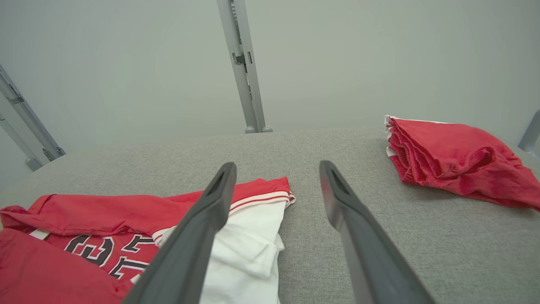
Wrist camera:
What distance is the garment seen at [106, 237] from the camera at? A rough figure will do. 26cm
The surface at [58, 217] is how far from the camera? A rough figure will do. 29cm
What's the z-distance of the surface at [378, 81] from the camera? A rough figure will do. 64cm
